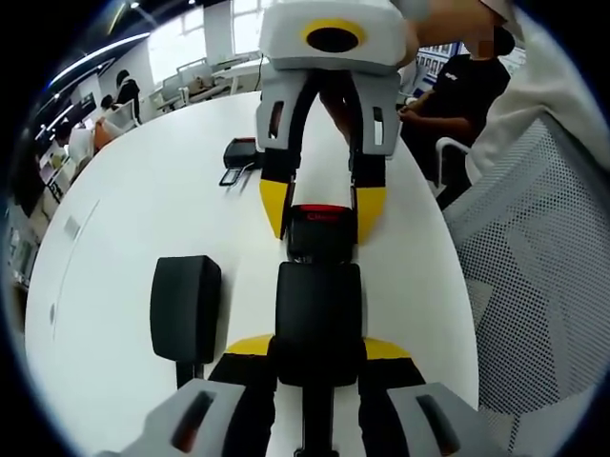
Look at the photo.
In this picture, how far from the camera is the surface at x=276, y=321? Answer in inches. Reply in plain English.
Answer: From the lens, the surface at x=276, y=321 is about 4.0 in away.
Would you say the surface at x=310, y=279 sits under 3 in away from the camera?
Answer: No.
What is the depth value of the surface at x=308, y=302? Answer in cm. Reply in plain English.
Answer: The surface at x=308, y=302 is at a depth of 10.5 cm.
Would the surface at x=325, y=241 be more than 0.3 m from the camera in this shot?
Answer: No.
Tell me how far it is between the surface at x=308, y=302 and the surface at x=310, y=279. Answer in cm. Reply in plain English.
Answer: Measured point to point, the surface at x=308, y=302 and the surface at x=310, y=279 are 1.3 cm apart.
